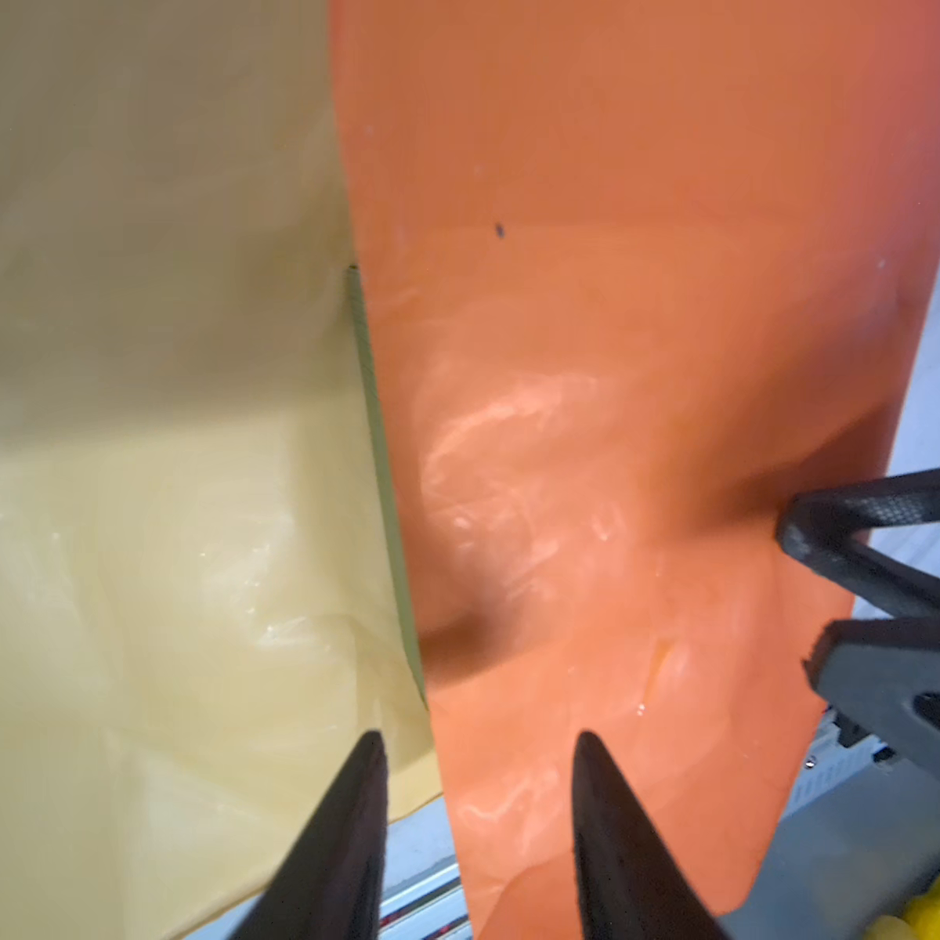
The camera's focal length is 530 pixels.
The wrapping paper at (648, 190) — left of the gripper or not?
Answer:
nope
Ignoring left-right and up-down, how far ahead of the fingers along the tool axis is the wrapping paper at (648, 190)? Roughly is fine. Spell it out.
Answer:
one inch
Check the wrist cam and decide if the hand goes up or down to aim at the wrapping paper at (648, 190).
Answer:
up
